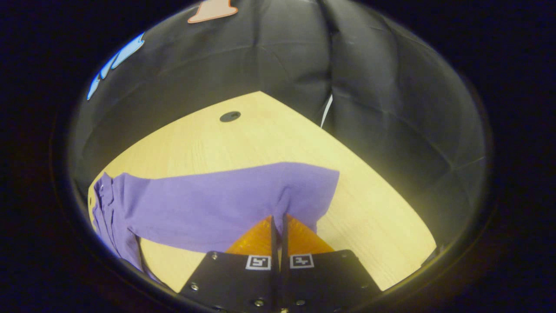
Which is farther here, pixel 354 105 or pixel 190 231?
pixel 354 105

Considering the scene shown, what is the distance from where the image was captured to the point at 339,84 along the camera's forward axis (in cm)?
39.3

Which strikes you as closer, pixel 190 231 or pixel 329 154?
pixel 190 231

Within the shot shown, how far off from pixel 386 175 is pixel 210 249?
584 millimetres

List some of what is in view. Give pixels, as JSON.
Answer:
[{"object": "wooden table", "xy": [260, 134]}, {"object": "purple sleeve", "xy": [217, 204]}]

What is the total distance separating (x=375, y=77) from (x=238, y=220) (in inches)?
20.47

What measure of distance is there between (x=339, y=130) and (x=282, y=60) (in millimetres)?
375

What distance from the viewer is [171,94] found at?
0.929 feet

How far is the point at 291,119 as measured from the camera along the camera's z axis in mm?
302

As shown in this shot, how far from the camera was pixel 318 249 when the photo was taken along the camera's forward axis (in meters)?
0.075

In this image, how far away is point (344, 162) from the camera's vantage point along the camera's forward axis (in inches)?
8.29

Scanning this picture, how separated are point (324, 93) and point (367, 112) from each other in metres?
0.212

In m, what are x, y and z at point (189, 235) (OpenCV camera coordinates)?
(-0.116, 0.111, 0.127)

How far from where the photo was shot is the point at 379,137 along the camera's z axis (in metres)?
0.380

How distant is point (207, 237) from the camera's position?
0.423ft

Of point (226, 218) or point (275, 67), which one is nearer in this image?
point (226, 218)

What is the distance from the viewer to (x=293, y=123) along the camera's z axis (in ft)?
0.959

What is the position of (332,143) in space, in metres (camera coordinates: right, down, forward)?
(0.103, -0.035, 0.243)
